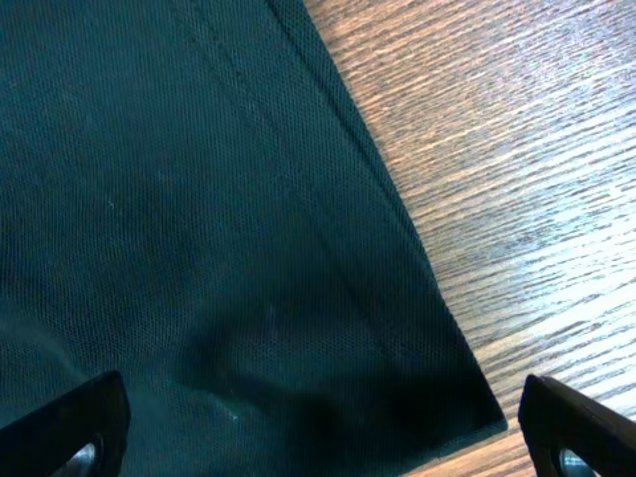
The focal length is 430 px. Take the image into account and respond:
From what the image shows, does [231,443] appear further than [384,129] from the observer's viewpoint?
Yes

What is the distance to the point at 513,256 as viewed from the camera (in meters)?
0.113

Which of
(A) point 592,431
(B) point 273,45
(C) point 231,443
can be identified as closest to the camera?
(A) point 592,431

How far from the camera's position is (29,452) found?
0.216 feet

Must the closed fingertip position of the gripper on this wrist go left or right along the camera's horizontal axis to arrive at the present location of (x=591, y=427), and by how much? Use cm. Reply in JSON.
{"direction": "right", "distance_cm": 4.2}

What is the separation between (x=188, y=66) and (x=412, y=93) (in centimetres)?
5.5

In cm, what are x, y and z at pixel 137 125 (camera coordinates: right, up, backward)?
(-4.5, 2.8, -10.8)

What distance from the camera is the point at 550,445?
82 millimetres

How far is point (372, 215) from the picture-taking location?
0.365 feet

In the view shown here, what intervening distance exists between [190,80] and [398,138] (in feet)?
0.174

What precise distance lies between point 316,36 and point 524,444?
0.129 m

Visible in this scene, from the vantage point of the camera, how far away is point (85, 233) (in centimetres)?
11.4

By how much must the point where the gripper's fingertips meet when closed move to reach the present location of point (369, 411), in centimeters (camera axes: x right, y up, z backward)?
(1.2, -1.6, -2.9)

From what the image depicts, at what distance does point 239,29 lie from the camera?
0.336 feet

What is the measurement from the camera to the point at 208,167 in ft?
0.361

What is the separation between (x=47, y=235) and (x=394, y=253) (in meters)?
0.092

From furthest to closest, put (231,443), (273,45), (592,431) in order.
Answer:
1. (231,443)
2. (273,45)
3. (592,431)

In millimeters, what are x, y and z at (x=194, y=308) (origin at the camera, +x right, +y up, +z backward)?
(-33, -19, -118)

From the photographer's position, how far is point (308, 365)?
12.1 cm

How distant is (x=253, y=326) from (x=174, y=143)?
52 millimetres

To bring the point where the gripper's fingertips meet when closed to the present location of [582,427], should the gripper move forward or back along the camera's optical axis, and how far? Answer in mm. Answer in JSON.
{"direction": "back", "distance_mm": 23}

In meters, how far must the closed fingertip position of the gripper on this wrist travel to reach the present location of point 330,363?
0.026

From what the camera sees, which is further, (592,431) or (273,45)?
(273,45)

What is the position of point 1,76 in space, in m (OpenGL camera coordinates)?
(-0.077, 0.040, -0.107)

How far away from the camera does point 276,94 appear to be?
0.105 metres

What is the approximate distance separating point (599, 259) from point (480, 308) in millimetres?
34
